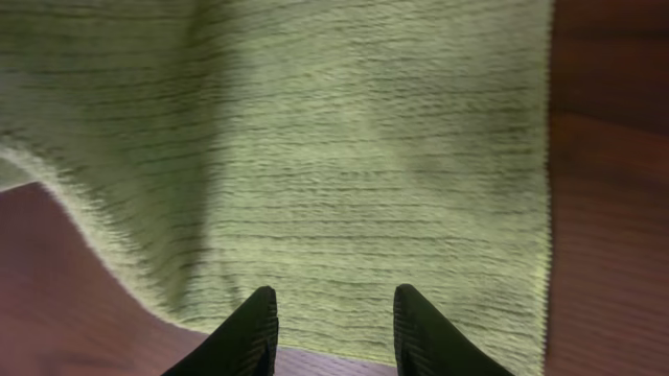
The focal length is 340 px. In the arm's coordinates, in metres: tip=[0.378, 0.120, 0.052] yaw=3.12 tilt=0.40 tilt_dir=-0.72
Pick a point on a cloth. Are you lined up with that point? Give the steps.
Cloth: pixel (284, 144)
Where the gripper would land: (374, 240)
Offset right in the image ≈ -0.044 m
Offset up in the image ≈ 0.043 m
Image right, in the arm's axes = (cos(yaw), sin(yaw)) = (cos(3.12), sin(3.12)) = (-1.000, 0.022)
Image up, in the arm's axes = (-sin(yaw), cos(yaw)) = (-0.022, -1.000)
Move = offset right × image right + offset up × image up = -0.044 × (-1.000, 0.022) + 0.043 × (-0.022, -1.000) = (0.043, -0.044) m
New position = tip + move = (0.378, 0.120) + (0.043, -0.044) = (0.421, 0.076) m
Length of the move = √(0.043² + (-0.044)²) = 0.062 m
Lined up (within 0.02 m)? 0.062 ≥ 0.02, so no
